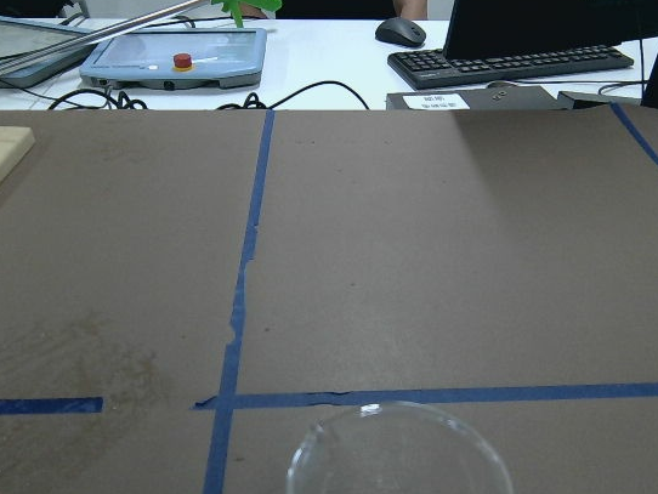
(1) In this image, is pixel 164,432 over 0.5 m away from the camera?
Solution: No
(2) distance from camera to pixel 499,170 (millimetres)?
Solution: The camera is 543 mm from pixel 499,170.
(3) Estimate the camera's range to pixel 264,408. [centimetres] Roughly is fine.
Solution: 33 cm, roughly.
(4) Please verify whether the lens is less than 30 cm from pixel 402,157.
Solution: No
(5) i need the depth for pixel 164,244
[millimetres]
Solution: 448 mm or so.
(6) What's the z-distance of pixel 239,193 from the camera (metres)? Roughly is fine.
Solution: About 0.51 m from the camera.
